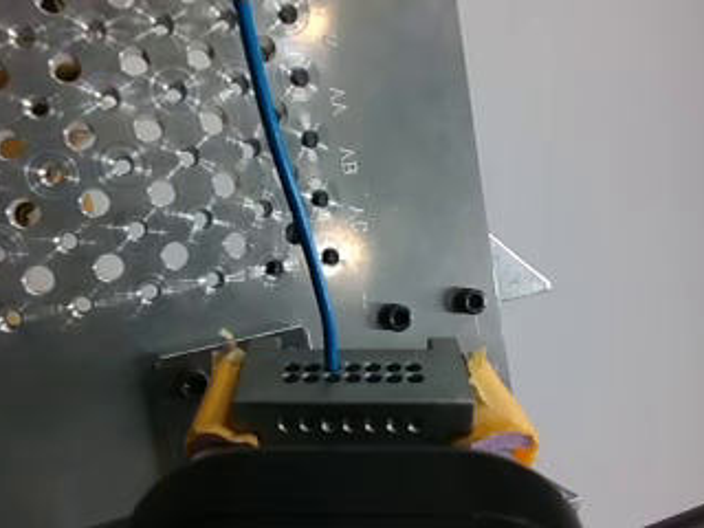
[INFO] depth of the surface at x=342, y=124: 22.5 centimeters.
[INFO] depth of the connector at pixel x=355, y=401: 10.9 centimeters.
[INFO] depth of the surface at x=273, y=196: 21.8 centimeters.
[INFO] depth of the surface at x=192, y=339: 21.1 centimeters.
[INFO] depth of the surface at x=696, y=210: 33.2 centimeters.
